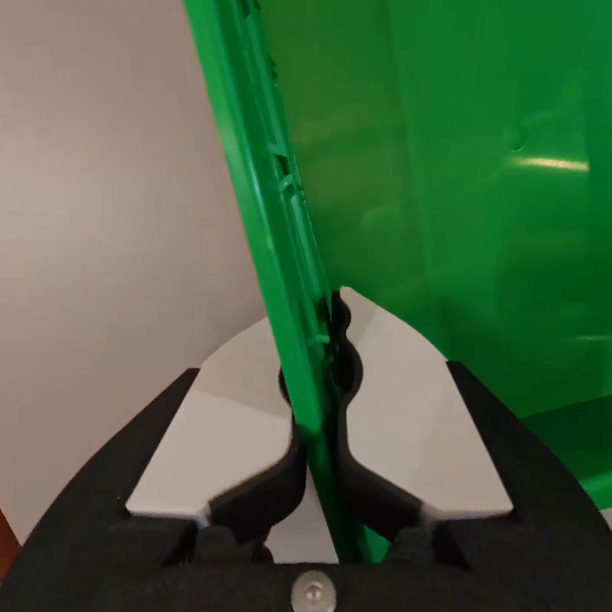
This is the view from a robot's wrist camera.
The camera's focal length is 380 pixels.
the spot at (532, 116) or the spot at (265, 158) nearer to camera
The spot at (265, 158)
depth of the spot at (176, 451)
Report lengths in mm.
73 millimetres
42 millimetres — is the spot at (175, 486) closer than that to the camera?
No
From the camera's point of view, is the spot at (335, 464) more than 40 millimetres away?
Yes
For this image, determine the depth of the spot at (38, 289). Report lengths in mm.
171 millimetres
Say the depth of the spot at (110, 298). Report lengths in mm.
173 millimetres
